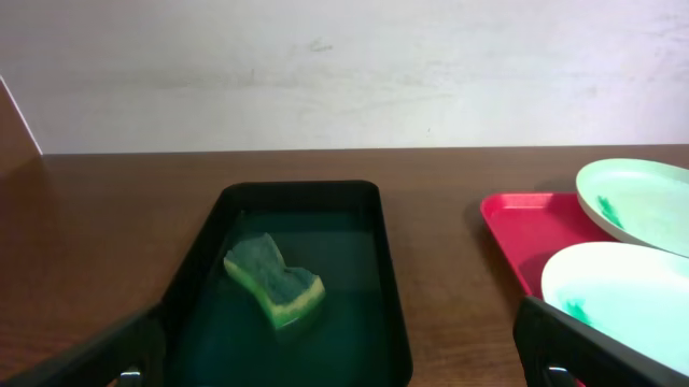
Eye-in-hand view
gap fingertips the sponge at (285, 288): 0.219 meters
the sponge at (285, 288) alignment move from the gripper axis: left by 0.051 meters, then down by 0.135 meters
